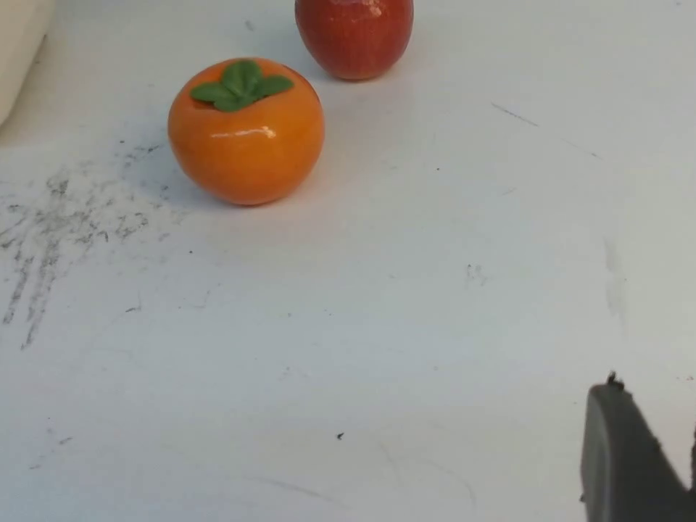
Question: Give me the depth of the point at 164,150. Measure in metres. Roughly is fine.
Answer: about 0.43 metres

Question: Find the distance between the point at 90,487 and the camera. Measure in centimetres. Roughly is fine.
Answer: about 25 centimetres

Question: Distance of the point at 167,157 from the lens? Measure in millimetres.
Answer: about 421 millimetres

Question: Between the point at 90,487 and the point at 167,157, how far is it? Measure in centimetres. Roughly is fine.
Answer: about 22 centimetres

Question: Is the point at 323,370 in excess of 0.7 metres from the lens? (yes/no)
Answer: no

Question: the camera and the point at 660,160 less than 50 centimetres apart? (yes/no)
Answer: yes

